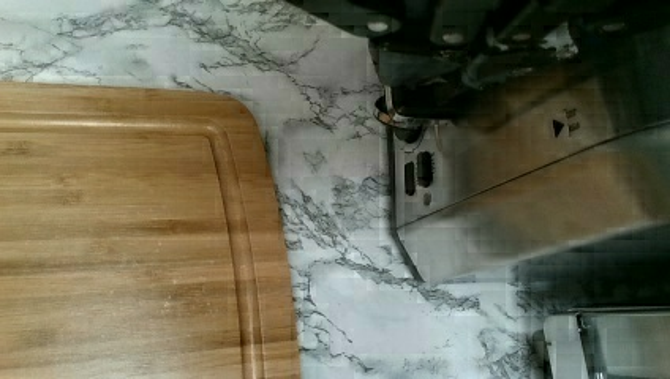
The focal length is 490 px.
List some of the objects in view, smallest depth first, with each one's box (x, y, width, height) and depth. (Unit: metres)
- stainless steel toaster: [389, 27, 281, 256], 0.143 m
- wooden cutting board: [0, 84, 299, 295], 0.219 m

